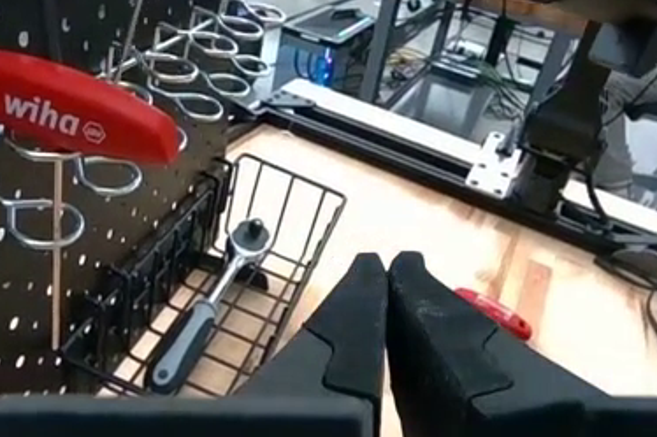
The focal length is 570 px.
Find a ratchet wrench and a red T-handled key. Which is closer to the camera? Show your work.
Ratchet wrench: pixel (181, 346), depth ≈ 37.9 cm
Red T-handled key: pixel (37, 97), depth ≈ 16.5 cm
Compare the depths: 16.5 < 37.9
Answer: red T-handled key
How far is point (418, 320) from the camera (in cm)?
7.8
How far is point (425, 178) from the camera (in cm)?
72.0
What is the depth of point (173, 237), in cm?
40.8
